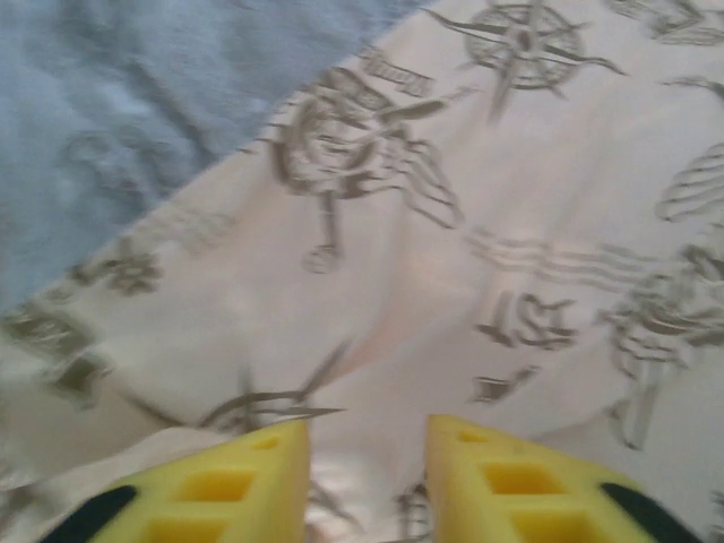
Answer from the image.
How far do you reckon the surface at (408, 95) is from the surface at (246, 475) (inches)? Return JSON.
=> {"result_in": 9.4}
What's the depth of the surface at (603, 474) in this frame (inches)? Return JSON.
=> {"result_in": 2.6}
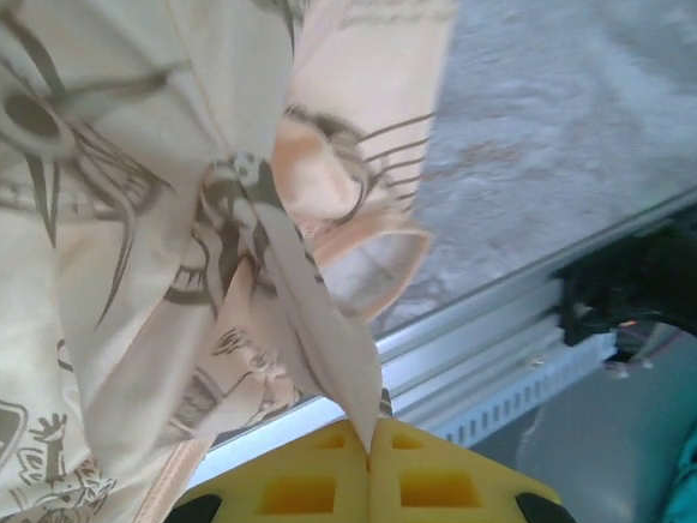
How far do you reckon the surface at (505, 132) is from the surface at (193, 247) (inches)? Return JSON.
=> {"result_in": 7.4}
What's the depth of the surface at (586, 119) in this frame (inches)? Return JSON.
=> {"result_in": 11.3}
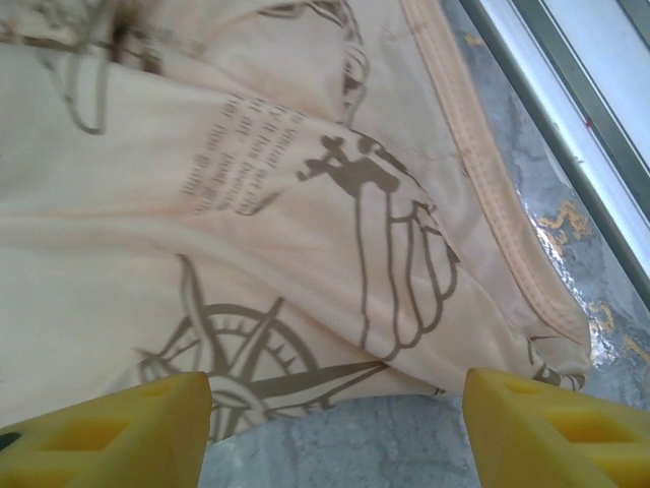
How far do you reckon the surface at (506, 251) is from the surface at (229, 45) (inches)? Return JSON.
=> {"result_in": 5.0}
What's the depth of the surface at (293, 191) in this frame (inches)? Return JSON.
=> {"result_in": 5.5}
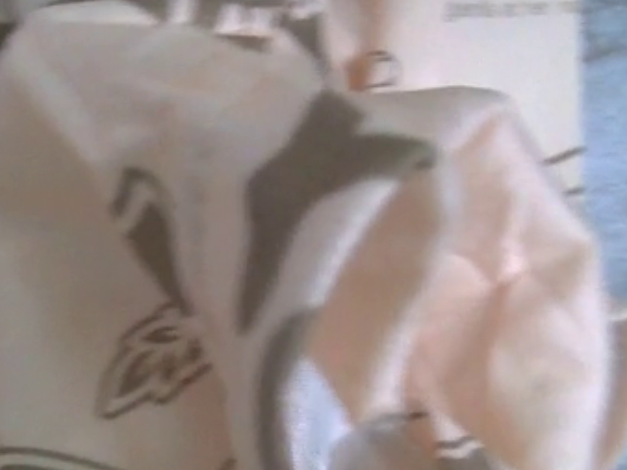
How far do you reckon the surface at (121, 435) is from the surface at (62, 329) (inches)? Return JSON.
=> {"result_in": 0.7}
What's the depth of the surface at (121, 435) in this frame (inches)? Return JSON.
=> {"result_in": 4.1}
